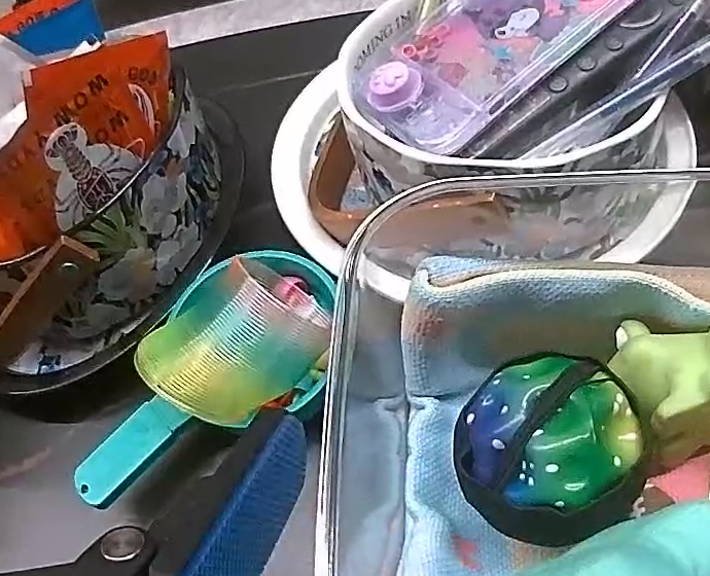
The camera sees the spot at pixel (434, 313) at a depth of 200 mm.
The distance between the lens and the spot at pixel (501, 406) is 178 mm.
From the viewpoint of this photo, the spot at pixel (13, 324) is 252 mm away.
